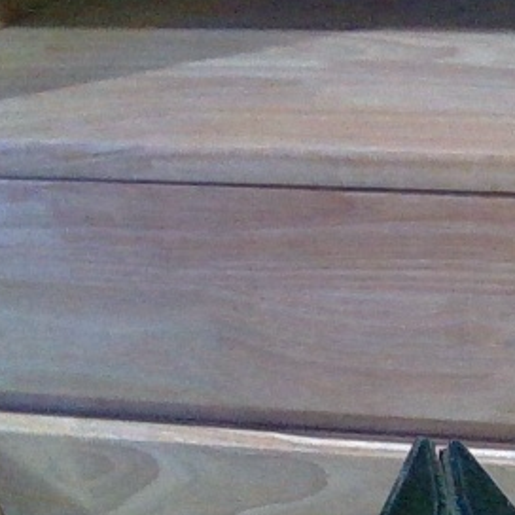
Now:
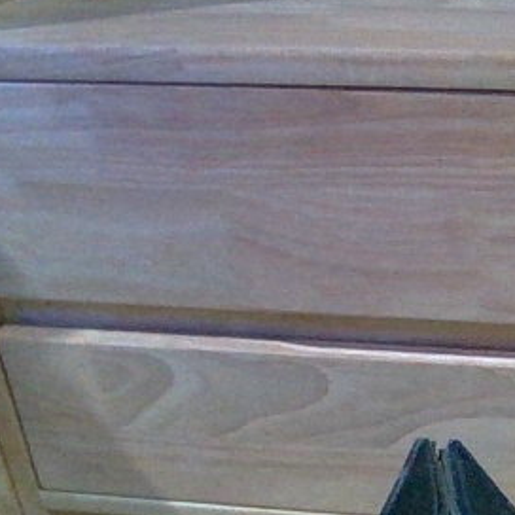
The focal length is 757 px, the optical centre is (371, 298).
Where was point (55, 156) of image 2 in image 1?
[15, 254]
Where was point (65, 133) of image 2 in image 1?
[23, 231]
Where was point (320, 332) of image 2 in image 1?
[317, 426]
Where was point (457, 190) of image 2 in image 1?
[467, 294]
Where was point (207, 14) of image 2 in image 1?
[182, 79]
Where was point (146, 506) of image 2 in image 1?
out of view
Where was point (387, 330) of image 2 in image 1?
[389, 425]
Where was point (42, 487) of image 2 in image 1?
out of view
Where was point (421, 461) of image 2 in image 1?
on the gripper
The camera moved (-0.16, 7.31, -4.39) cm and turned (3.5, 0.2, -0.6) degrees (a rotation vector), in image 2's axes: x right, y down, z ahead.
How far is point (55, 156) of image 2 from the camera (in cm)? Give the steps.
In image 1: (15, 254)
Lens distortion: small
With the camera's turn undone = (15, 254) rotated by (-3.5, -0.2, 0.6) degrees = (13, 297)
Disparity in y = 297 - 156 = 141 px
Pixels from centre = 297 - 298 = -1 px
Depth = (focal length * move down - pixels from centre * move ahead) / disparity = (757 * 7.31 - (-1) * (-4.39)) / 141 = (5533.67 - 4.39) / 141 = 5529.28 / 141 = 39.2 cm
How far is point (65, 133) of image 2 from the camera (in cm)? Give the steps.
In image 1: (23, 231)
Lens distortion: small
With the camera's turn undone = (23, 231) rotated by (-3.5, -0.2, 0.6) degrees = (22, 274)
Disparity in y = 274 - 133 = 141 px
Pixels from centre = 274 - 298 = -24 px
Depth = (focal length * move down - pixels from centre * move ahead) / disparity = (757 * 7.31 - (-24) * (-4.39)) / 141 = (5533.67 - 105.36) / 141 = 5428.31 / 141 = 38.5 cm
